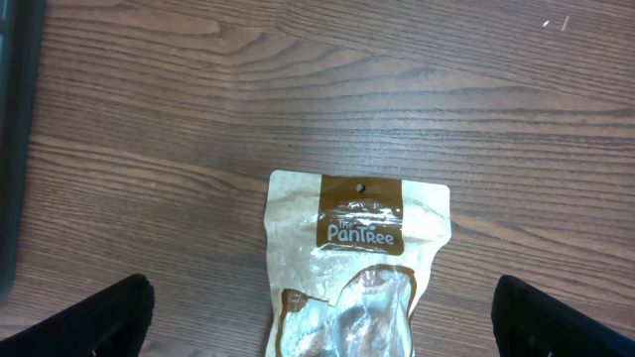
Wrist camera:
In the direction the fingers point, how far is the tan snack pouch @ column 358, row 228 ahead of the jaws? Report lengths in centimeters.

Close to 14.5 cm.

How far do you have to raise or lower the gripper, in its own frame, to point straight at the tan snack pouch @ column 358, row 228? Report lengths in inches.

The gripper should go 3.1 in down.

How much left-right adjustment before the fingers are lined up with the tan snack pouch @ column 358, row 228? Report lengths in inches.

Something like 1.3 in to the right.

